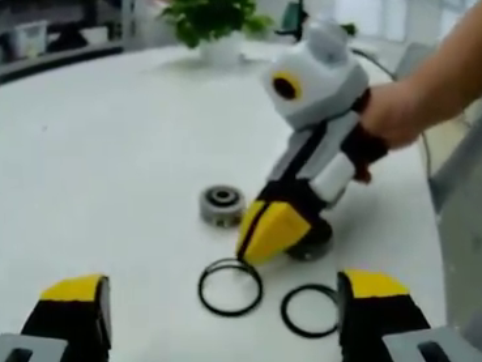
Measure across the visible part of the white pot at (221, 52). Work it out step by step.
Physical span ~ 13.7 cm
Opposite edges: (202, 58), (241, 48)
Apparent span = sqrt((241 - 202)**2 + (58 - 48)**2) = 40 px
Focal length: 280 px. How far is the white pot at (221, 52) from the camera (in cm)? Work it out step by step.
Depth = focal length * physical span / apparent span = 280 * 13.7 / 40 = 95.9 cm
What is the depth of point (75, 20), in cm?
231.5
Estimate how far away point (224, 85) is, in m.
0.687
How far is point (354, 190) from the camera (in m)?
0.290
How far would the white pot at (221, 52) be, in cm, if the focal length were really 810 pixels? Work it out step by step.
Depth = focal length * physical span / apparent span = 810 * 13.7 / 40 = 277.4 cm
